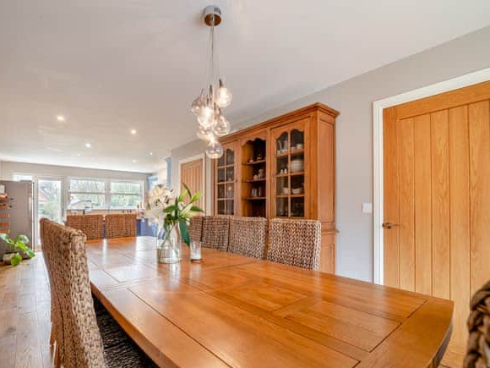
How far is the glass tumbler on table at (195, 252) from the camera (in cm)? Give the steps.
Endpoints: (195, 240), (195, 261)
True size ≈ 13.7 cm
Size in pixels = 261 - 240 = 21 px
Focal length ≈ 250 px
Distance = focal length * true size / size in pixels = 250 * 13.7 / 21 = 163.1 cm
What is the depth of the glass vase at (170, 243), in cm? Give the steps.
Endpoints: (170, 225), (169, 263)
True size ≈ 24.8 cm
Size in pixels = sqrt((170 - 169)^2 + (263 - 225)^2) = 38 px
Distance = focal length * true size / size in pixels = 250 * 24.8 / 38 = 163.2 cm
